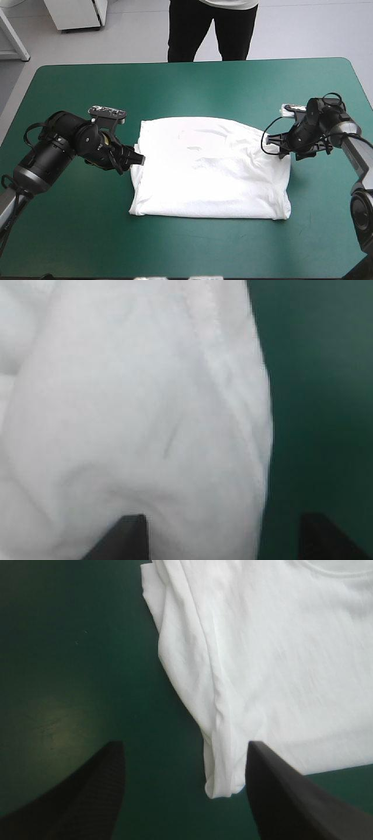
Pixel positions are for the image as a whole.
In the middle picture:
In the photo, does the T-shirt seen at [176, 437] appear to the left of the hand? Yes
Tool tip moves 3.1 centimeters along its heading. Still short of the T-shirt seen at [176, 437] afterwards? No
